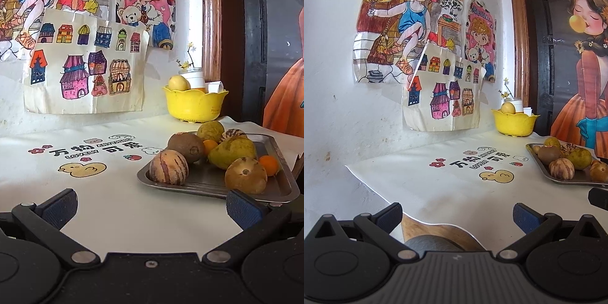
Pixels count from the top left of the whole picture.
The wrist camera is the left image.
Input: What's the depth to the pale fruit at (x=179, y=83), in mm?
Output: Estimated at 642 mm.
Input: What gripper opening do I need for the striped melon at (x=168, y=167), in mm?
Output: Something like 47 mm.
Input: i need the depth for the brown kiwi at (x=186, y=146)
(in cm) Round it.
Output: About 35 cm from the camera.
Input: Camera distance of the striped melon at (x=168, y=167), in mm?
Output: Somewhere near 264 mm.
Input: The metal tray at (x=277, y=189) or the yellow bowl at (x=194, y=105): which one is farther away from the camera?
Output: The more distant is the yellow bowl.
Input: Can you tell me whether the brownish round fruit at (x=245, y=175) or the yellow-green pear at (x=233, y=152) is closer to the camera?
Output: The brownish round fruit sits closer.
